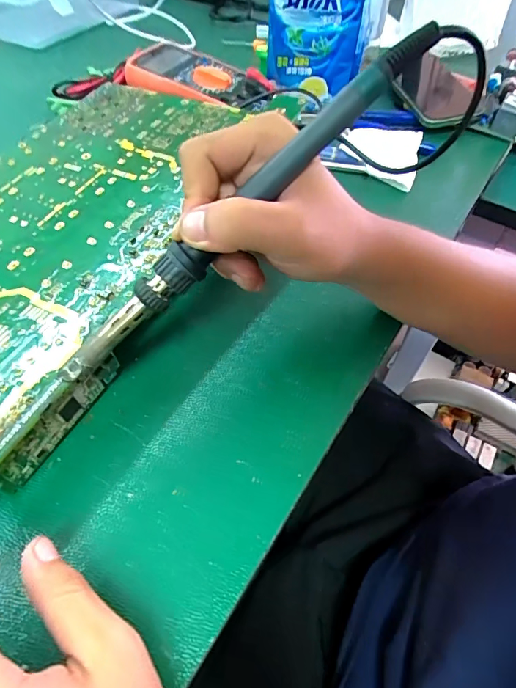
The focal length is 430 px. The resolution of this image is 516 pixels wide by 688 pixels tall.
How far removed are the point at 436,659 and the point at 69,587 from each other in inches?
8.82

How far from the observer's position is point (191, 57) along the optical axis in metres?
0.482

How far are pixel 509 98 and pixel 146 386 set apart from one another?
496 mm

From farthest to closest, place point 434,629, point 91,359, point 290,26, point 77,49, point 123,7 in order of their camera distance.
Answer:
point 123,7 > point 77,49 > point 290,26 > point 434,629 > point 91,359

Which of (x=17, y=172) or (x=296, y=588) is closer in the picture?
(x=17, y=172)

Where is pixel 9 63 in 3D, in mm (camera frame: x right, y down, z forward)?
(-332, -375, 574)

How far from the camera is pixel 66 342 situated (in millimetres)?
235

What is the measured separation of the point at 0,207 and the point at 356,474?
37.1cm

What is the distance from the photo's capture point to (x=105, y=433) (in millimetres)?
248

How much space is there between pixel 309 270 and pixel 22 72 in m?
0.578

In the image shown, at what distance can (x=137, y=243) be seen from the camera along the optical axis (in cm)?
27.9

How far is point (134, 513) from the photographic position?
22.1 centimetres

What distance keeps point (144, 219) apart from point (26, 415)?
149 mm

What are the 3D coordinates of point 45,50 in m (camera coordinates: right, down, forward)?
(-0.285, -0.392, 0.573)

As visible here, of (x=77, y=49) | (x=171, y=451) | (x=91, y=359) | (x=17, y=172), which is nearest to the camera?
(x=91, y=359)

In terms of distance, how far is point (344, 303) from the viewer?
304mm

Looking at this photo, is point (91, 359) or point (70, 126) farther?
point (70, 126)

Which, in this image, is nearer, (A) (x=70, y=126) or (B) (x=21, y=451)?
(B) (x=21, y=451)

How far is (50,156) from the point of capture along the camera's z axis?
34.3 centimetres

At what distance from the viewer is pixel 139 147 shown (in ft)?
1.126

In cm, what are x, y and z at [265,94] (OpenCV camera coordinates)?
(0.8, -24.9, 42.9)

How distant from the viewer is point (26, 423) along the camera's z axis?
8.25 inches

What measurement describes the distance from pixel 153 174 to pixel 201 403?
0.590 ft
